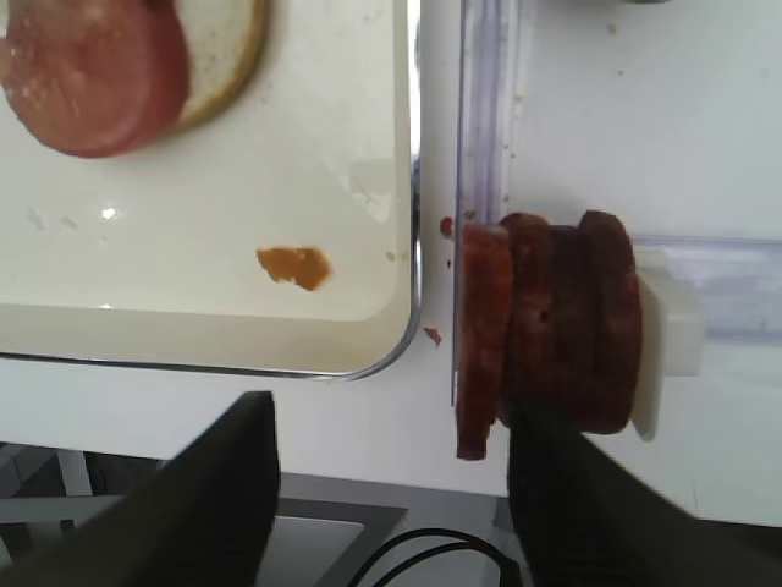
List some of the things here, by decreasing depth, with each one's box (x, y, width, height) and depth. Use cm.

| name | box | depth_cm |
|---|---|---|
| white tray | [0, 0, 420, 377] | 22.1 |
| red meat slice | [0, 0, 189, 158] | 17.6 |
| bread slice | [176, 0, 90, 130] | 17.5 |
| red meat slice | [579, 212, 64, 222] | 14.8 |
| red meat slice | [500, 213, 55, 211] | 14.6 |
| red meat slice | [549, 226, 47, 206] | 14.5 |
| red meat slice | [456, 225, 57, 235] | 13.9 |

